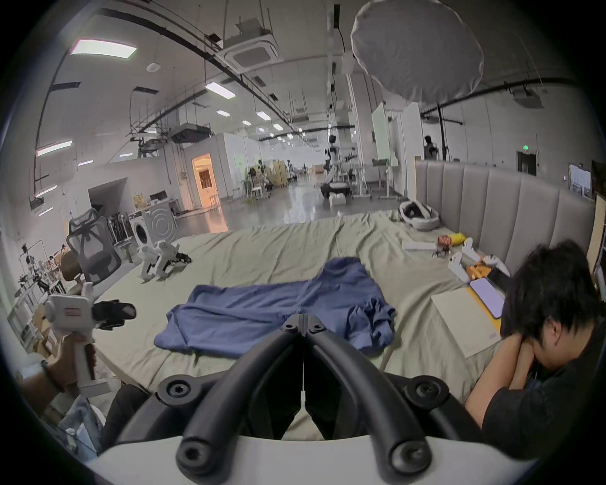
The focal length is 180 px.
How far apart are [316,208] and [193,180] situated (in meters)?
6.096

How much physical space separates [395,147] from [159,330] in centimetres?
445.6

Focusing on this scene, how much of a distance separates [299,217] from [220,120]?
6.368m

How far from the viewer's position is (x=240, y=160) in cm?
689.3

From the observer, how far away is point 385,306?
0.393 metres

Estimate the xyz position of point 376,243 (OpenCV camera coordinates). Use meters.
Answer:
(0.318, 0.002, 0.738)

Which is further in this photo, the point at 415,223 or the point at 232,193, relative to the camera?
the point at 232,193

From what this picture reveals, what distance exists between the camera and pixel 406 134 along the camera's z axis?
96.60 inches

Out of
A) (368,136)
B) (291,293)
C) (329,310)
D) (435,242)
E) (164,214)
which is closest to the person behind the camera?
(329,310)

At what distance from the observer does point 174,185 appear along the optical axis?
238.47 inches

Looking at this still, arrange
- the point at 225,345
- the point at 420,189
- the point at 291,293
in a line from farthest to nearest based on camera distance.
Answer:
the point at 420,189
the point at 291,293
the point at 225,345

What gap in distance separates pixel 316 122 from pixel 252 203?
4.560 metres

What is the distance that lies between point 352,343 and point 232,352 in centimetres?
26.9

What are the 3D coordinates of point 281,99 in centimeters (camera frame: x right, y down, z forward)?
(-93.0, -626.1, 618.3)

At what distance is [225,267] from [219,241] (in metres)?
0.409

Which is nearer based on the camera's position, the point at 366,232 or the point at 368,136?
the point at 366,232

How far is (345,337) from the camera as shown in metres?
0.339

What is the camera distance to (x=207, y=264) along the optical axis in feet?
2.601

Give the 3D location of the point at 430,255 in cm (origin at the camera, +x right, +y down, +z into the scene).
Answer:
(48.9, 4.6, 57.8)

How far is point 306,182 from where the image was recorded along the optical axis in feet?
22.031

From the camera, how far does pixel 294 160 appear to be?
22.849ft

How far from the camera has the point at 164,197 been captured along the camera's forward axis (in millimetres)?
5747

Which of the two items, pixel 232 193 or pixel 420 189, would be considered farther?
pixel 232 193
